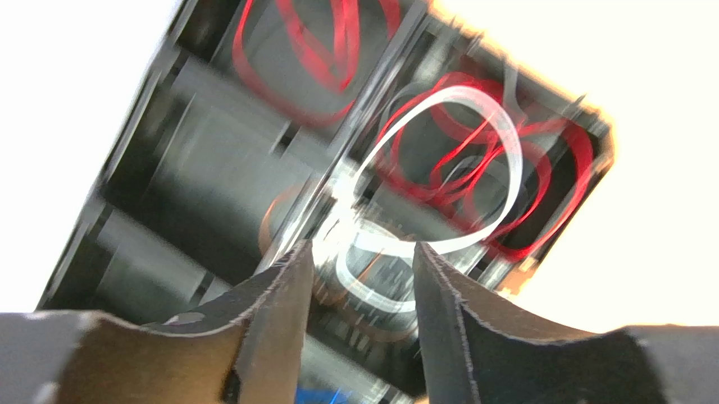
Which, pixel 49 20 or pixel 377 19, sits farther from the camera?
pixel 49 20

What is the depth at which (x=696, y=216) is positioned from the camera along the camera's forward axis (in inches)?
11.81

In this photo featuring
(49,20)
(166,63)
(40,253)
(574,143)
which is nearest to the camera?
(166,63)

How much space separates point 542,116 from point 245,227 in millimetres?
260

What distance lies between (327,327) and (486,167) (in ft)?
0.605

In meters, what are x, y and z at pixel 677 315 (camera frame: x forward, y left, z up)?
(0.312, -0.271, -0.095)

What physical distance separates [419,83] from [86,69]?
289 mm

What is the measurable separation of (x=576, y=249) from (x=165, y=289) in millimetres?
376

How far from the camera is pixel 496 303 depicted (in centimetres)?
8.5

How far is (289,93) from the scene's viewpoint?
30.8 cm

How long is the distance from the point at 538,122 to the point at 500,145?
36mm

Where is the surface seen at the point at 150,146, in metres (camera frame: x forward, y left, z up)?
(0.310, 0.183, 0.051)

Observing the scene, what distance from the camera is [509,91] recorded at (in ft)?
0.776

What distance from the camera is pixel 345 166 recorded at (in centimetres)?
23.8

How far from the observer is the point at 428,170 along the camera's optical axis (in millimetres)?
309

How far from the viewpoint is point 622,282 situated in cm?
31.2

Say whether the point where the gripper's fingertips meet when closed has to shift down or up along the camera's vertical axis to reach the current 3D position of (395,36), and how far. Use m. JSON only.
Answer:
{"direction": "up", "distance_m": 0.122}

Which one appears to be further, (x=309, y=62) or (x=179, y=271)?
(x=309, y=62)

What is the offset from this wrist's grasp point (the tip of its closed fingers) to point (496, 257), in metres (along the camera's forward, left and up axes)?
(0.089, -0.087, -0.015)

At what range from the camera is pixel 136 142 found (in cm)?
29.5

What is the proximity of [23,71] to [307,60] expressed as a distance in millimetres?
264

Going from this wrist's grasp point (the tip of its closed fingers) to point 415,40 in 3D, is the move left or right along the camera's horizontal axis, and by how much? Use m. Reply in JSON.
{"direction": "right", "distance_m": 0.032}

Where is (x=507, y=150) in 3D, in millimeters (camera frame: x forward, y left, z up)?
(297, -117, 45)

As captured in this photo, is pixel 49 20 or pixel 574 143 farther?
pixel 49 20

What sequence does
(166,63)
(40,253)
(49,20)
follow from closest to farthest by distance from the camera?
(166,63)
(49,20)
(40,253)

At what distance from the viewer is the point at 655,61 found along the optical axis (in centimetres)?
28.7

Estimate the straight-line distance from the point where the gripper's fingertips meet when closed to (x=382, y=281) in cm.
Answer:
18.5
